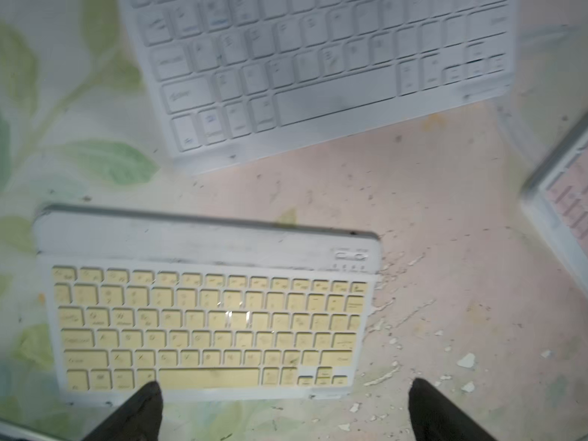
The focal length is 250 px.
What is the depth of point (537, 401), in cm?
29.5
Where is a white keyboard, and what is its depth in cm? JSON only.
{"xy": [269, 77], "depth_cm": 16.0}
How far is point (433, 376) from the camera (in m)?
0.257
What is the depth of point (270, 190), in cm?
18.0
